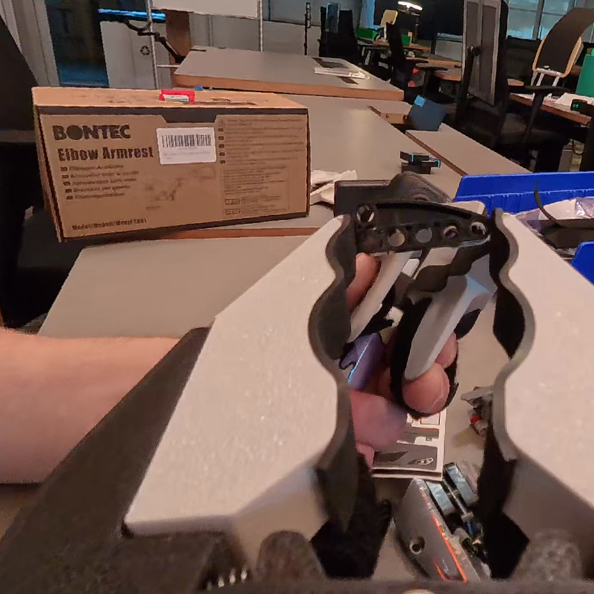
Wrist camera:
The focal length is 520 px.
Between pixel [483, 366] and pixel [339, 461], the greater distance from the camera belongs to pixel [483, 366].
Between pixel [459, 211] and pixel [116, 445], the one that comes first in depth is pixel [116, 445].
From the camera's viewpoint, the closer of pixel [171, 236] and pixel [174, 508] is pixel [174, 508].
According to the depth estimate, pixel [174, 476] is 7.4 centimeters from the camera.
